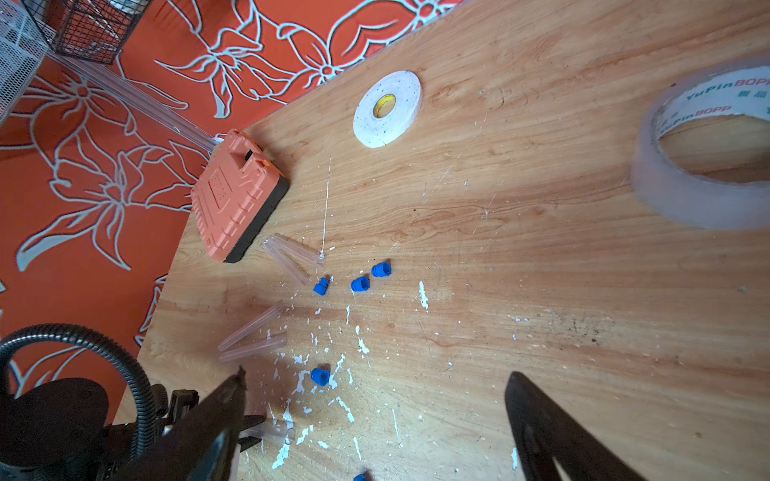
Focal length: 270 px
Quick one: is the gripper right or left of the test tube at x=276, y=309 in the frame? right
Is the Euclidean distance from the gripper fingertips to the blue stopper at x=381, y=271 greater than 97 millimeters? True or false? true
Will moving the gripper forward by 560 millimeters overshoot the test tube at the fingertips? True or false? true
